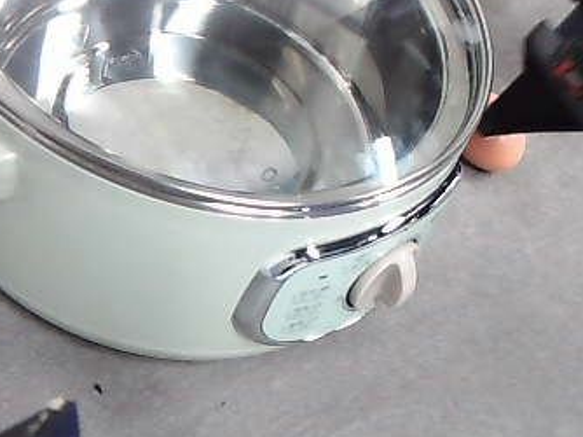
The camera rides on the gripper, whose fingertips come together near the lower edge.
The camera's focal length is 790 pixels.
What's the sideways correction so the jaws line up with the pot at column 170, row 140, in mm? left 98 mm
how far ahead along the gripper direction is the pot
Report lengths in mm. 317 mm
